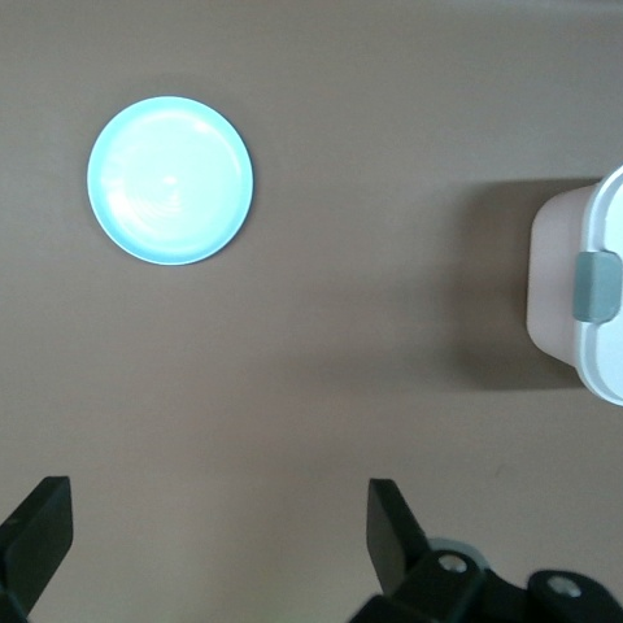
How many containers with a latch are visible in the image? One container
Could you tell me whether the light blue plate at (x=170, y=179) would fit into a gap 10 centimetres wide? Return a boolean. False
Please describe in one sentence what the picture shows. The picture shows a light blue round plate and a partly visible white container with a grey-green latch on a plain greyish-brown surface, with black gripper parts along the bottom edge.
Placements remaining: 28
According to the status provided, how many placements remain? 28 placements
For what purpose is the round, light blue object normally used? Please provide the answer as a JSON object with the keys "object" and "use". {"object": "plate", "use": "serving or holding food"}
